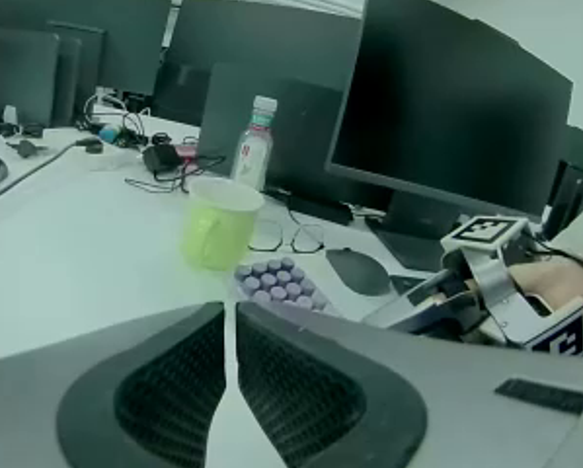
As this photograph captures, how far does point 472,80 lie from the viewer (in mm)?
442

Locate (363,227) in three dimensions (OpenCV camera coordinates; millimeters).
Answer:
(148, -12, 622)

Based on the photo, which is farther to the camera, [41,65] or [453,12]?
[41,65]

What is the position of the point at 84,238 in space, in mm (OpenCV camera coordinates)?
(-241, 16, 298)

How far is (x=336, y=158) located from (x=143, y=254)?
311 mm

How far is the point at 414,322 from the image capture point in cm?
25.0

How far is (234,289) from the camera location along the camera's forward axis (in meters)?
0.330

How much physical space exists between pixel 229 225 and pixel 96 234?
0.169 metres

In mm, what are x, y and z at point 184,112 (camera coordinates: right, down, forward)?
(-321, -368, 800)

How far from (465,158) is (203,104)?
0.677 m

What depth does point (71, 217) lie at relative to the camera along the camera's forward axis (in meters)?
0.318

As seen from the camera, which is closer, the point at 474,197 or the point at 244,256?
the point at 244,256

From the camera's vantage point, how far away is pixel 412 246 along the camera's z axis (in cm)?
57.8

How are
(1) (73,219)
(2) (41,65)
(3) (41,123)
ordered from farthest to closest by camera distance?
(3) (41,123) > (2) (41,65) > (1) (73,219)

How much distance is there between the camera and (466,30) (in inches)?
15.99

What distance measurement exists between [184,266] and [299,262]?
0.555 feet

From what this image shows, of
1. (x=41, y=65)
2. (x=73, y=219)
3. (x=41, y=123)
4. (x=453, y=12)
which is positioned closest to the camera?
(x=73, y=219)

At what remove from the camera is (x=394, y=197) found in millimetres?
589

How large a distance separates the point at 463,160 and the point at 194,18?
78.1 cm

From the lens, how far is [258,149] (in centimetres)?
48.5

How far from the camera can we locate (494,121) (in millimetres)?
480

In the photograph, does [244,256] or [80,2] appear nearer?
[244,256]

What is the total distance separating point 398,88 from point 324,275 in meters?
0.306
